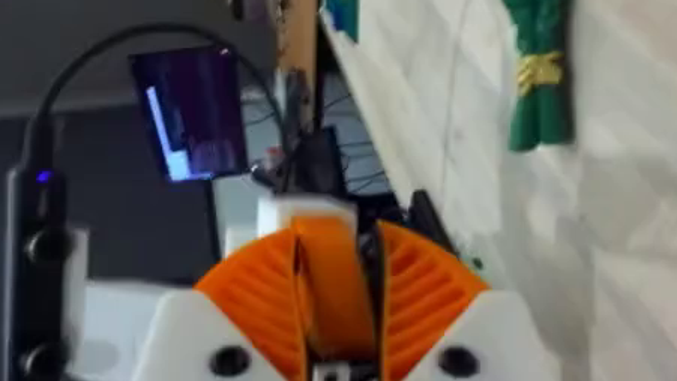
Of pixel x=539, y=324 and the vegetable at x=538, y=50, the lower depth value goes to the vegetable at x=538, y=50.
From the lens, pixel x=318, y=153 is about 901 mm away.
The distance from the camera to pixel x=587, y=206 is 289 mm.
